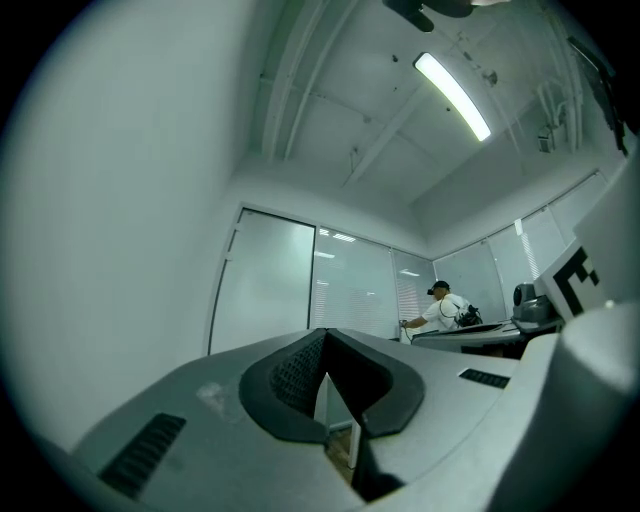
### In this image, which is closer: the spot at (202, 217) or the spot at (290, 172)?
It's the spot at (202, 217).

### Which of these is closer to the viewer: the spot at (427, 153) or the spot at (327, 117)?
Looks like the spot at (327, 117).

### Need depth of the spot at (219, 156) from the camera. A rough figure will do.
It's roughly 1.1 metres from the lens.

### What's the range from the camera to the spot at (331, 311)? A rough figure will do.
About 1.6 metres from the camera.

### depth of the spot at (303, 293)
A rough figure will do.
Looks like 1.5 metres.

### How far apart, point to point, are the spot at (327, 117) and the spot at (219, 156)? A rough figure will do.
Straight line: 1.5 metres.

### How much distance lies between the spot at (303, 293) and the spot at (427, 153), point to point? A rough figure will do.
3.0 metres

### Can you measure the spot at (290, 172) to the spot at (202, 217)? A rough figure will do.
approx 1.4 metres

